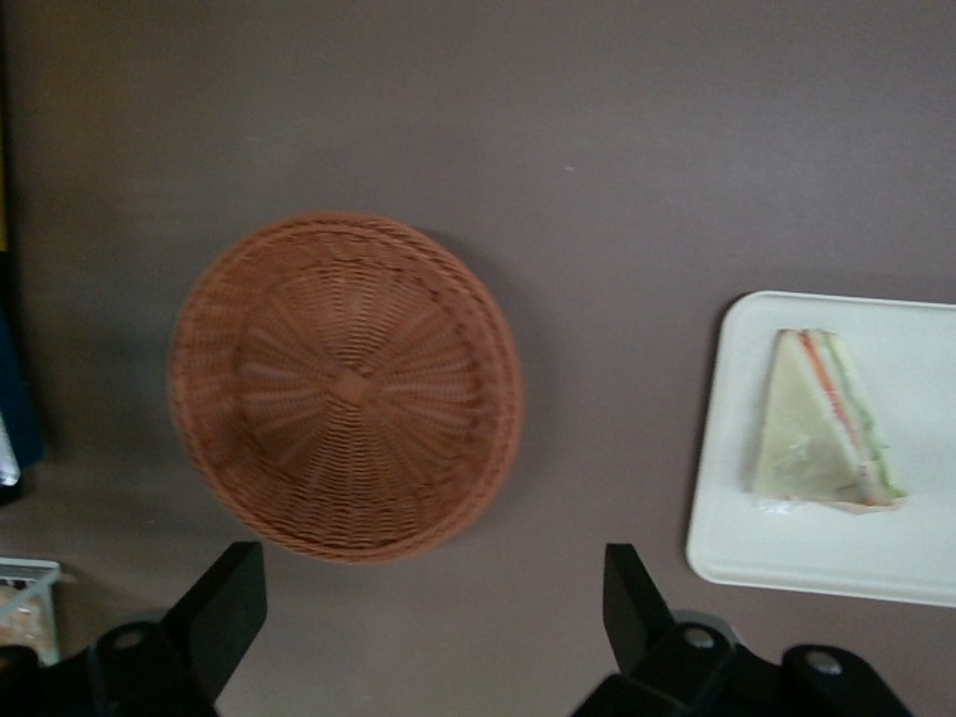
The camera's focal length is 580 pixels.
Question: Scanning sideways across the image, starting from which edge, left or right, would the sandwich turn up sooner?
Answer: Right.

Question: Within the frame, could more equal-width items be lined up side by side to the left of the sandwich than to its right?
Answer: Yes.

